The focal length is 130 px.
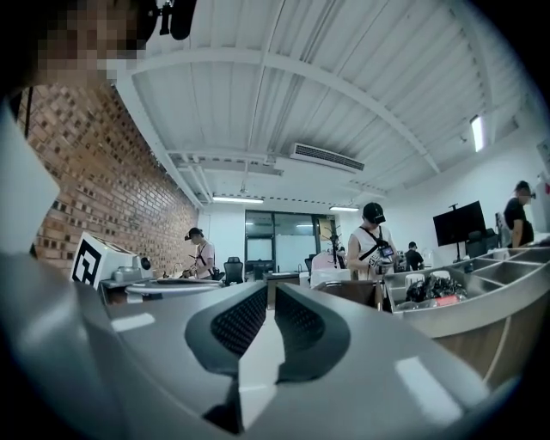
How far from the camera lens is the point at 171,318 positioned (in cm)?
4.3
